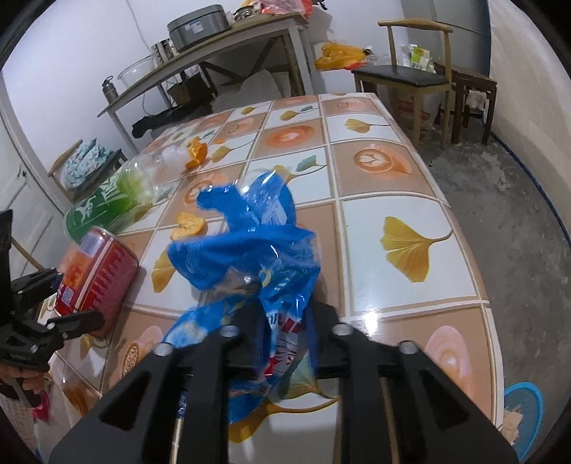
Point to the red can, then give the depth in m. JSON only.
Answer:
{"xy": [96, 275], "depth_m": 0.132}

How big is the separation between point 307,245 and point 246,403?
8.6 cm

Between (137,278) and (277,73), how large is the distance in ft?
4.657

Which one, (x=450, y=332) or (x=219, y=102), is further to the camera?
(x=219, y=102)

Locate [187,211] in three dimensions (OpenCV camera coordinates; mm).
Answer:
(-105, -26, 225)

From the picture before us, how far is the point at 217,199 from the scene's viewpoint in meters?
0.116

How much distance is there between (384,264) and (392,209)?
4.8cm

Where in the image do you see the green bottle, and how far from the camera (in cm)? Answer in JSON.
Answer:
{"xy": [110, 200], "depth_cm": 21.8}

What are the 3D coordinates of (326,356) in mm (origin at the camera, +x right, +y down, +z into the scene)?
(15, 42, 67)

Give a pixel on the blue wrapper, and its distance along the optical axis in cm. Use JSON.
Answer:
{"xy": [246, 250], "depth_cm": 10.2}

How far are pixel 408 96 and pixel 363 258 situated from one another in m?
1.302

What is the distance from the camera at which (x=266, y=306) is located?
94 mm

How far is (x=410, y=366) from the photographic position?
54mm

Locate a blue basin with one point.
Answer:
(524, 410)

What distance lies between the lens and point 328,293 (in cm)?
12.3

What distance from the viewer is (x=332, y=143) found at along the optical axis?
230 millimetres

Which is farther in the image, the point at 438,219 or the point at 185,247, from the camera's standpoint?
the point at 438,219

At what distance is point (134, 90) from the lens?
2.390 feet

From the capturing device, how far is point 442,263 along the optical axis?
0.113 metres

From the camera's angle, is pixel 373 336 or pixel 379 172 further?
pixel 379 172

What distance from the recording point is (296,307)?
0.096 m
